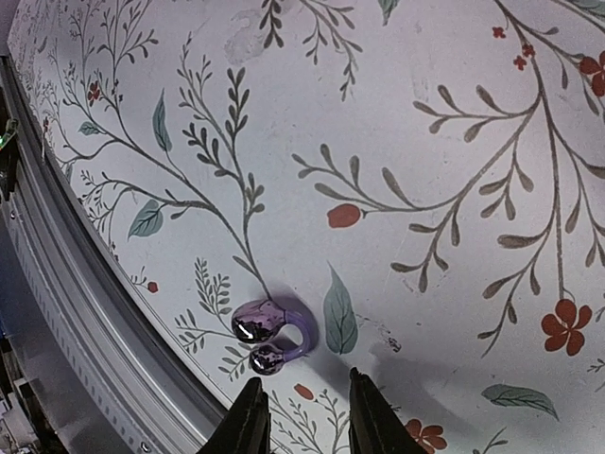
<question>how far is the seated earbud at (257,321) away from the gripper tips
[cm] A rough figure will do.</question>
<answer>3</answer>
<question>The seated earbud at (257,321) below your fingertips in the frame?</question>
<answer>no</answer>
